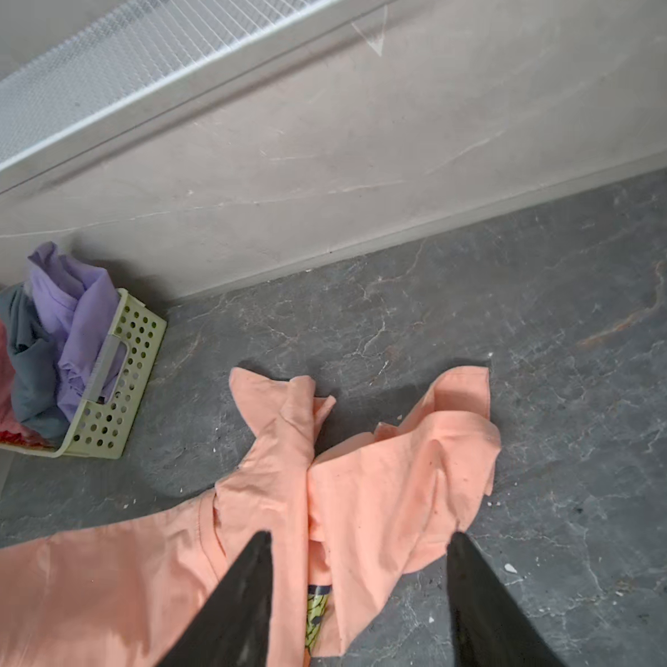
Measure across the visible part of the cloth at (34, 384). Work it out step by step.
Physical size ≈ 19.6 cm
Edge pixels: (16, 285), (45, 439)
Size in pixels = √((45 − 16)² + (439 − 285)²) = 157 px
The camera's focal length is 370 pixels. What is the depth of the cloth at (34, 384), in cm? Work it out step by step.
Depth = focal length × physical size / size in pixels = 370 × 19.6 / 157 = 46.2 cm
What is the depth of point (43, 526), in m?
0.502
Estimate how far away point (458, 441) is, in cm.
30.7
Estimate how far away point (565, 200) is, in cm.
42.0
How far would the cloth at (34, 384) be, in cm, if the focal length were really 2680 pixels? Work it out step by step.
Depth = focal length × physical size / size in pixels = 2680 × 19.6 / 157 = 334.6 cm
